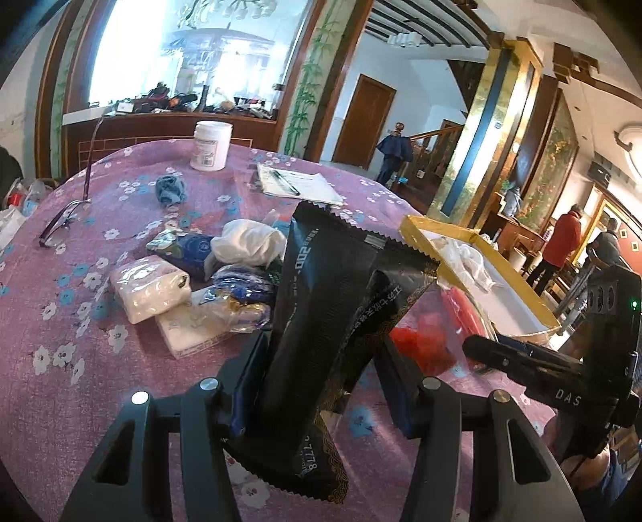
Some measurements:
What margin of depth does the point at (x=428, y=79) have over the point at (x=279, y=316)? Estimated 3795 mm.
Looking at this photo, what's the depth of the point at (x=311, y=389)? Approximately 79 mm.
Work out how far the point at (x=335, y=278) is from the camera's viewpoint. Depth: 85 mm.
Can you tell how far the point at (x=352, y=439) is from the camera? About 140 mm.
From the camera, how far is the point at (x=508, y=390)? I'd estimate 200 mm.
